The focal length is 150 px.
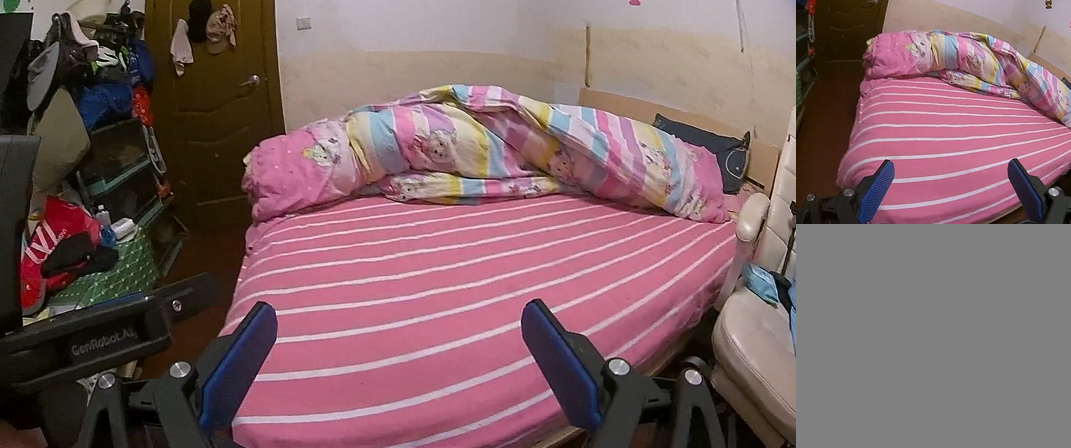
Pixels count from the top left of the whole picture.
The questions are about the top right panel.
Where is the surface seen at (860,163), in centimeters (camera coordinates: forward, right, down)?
(37.8, -21.2, 14.0)

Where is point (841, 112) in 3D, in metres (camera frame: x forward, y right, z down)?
(1.157, -0.816, -0.009)

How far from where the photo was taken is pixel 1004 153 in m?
0.50

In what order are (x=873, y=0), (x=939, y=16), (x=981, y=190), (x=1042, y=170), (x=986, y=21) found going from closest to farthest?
(x=981, y=190) → (x=1042, y=170) → (x=873, y=0) → (x=939, y=16) → (x=986, y=21)

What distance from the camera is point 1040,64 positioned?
171.7 cm

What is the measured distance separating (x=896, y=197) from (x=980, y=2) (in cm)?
217.3

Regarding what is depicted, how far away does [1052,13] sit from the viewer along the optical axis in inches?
52.81

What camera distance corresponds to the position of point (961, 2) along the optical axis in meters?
1.51

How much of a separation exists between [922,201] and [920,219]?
0.155ft

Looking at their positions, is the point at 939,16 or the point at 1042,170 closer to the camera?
the point at 1042,170

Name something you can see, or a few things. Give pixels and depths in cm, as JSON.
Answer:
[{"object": "bundled duvet", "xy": [976, 65], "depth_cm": 79.1}, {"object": "pink striped bed", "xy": [952, 136], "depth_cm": 51.5}]

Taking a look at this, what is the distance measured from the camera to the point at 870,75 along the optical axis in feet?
2.46

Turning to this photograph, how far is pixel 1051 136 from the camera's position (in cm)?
67.1

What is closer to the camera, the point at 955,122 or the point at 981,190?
the point at 981,190

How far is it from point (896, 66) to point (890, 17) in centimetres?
116.5

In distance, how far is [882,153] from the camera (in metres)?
0.39

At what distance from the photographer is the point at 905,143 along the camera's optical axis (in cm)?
44.2

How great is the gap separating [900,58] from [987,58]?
1.599 feet
